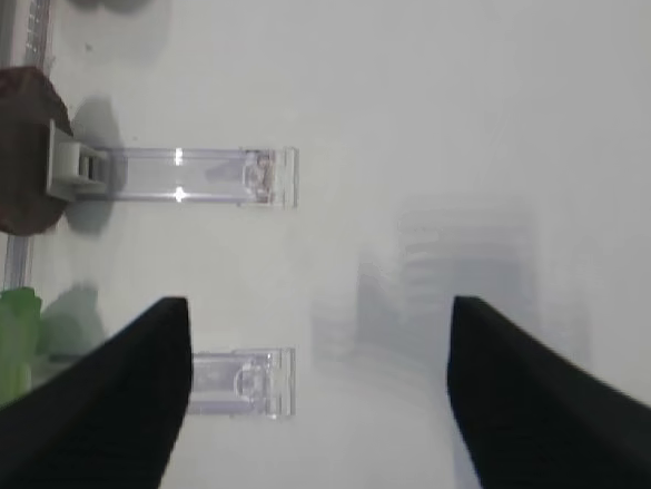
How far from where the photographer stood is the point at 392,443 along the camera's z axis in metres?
0.338

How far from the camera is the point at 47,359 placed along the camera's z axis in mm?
336

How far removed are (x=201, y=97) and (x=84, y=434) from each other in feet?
1.018

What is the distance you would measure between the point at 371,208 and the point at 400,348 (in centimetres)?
8.9

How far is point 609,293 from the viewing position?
348 millimetres

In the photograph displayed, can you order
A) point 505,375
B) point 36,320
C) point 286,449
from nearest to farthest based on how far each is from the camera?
1. point 505,375
2. point 36,320
3. point 286,449

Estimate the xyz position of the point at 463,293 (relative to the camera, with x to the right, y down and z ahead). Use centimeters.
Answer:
(8.7, 3.1, 34.6)

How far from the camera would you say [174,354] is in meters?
0.109

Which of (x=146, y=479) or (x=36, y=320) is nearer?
(x=146, y=479)

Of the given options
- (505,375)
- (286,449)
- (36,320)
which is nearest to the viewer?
(505,375)

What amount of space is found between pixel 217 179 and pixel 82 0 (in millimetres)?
151

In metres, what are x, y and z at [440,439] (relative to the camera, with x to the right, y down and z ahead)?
(0.070, 0.118, 0.339)

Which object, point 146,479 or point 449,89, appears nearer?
point 146,479

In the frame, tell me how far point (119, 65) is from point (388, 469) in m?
0.307

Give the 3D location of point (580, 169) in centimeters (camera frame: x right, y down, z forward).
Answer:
(16.5, -4.8, 35.3)

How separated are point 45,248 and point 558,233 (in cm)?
32.5

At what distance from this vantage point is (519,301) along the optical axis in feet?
1.136

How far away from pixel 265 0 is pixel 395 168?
0.143m

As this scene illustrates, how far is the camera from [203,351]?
33.9 cm

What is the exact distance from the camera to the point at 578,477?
0.069m

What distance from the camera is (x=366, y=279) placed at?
0.345 meters

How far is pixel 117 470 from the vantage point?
0.083 m
